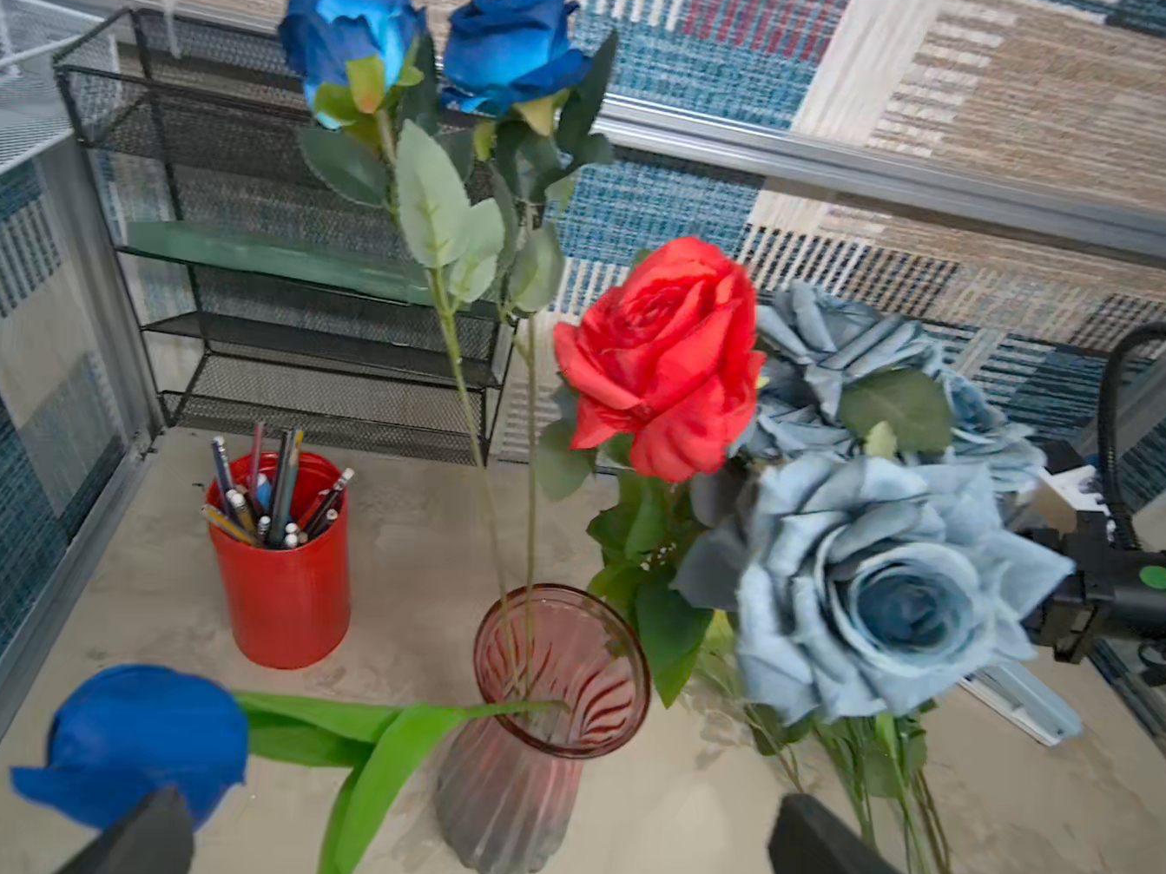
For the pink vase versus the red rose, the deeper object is the pink vase.
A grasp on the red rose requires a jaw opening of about 7.1 cm.
